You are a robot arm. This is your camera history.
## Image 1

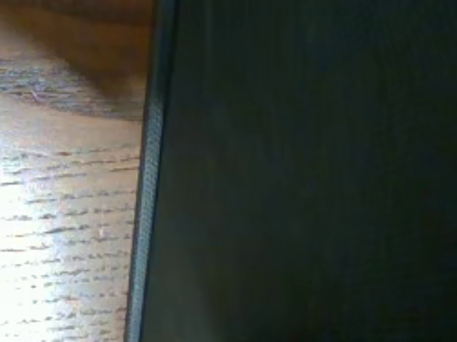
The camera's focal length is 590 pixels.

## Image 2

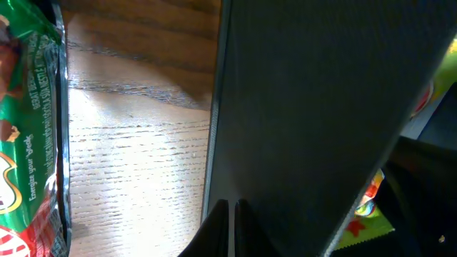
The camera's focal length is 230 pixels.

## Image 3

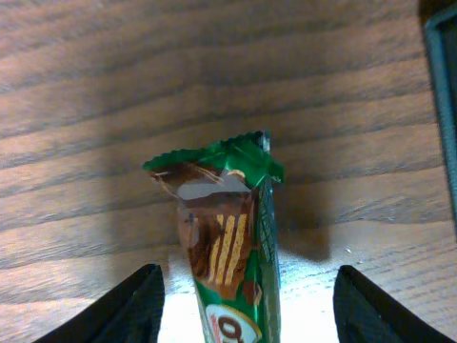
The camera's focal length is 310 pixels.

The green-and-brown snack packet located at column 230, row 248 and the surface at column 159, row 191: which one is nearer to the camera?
green-and-brown snack packet located at column 230, row 248
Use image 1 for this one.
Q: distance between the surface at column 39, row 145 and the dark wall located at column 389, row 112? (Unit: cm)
7.2
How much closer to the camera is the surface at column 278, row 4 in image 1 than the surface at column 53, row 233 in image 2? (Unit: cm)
2.4
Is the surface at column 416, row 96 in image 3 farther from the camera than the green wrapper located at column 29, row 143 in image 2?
Yep
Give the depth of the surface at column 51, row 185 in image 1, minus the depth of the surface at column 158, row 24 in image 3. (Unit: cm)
2.4
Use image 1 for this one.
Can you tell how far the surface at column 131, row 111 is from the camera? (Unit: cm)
11.5
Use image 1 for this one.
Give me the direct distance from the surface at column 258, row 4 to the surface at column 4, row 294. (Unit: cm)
8.4
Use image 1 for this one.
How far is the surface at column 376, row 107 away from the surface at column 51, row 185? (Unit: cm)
7.5
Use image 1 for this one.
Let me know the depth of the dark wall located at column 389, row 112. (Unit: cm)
6.0
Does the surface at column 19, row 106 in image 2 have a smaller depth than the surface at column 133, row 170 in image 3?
Yep
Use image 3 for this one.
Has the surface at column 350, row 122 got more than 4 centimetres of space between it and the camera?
Yep
